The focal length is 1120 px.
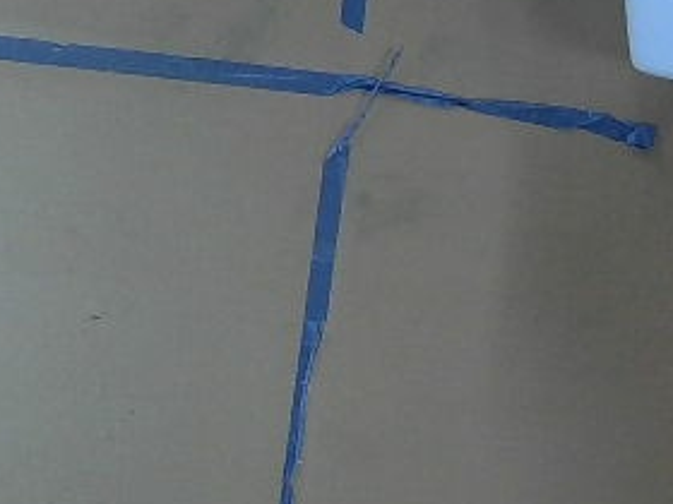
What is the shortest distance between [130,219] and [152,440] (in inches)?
3.81

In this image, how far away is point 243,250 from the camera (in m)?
0.476

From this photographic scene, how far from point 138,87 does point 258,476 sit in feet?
0.579

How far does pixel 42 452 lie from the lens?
1.594 feet

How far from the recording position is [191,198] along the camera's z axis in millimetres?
470

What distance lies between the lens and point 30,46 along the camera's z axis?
0.452 meters

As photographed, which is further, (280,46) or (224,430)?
(224,430)

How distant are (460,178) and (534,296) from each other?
0.062 metres

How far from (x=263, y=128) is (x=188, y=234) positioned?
0.055m

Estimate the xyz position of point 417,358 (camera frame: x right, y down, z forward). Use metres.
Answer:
(0.035, 0.046, 0.492)

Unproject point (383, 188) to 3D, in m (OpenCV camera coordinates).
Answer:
(0.020, -0.027, 0.477)

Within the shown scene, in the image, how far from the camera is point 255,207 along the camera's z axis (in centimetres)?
47.3

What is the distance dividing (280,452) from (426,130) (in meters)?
0.153

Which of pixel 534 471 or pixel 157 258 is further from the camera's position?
pixel 534 471

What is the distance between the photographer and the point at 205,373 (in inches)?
19.11

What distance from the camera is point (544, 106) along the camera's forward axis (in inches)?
18.75

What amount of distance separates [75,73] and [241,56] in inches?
2.72

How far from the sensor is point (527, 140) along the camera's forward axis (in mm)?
478

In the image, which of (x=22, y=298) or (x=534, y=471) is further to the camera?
(x=534, y=471)

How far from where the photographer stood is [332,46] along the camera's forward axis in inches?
18.22

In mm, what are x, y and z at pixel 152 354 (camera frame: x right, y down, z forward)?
(-79, 43, 482)
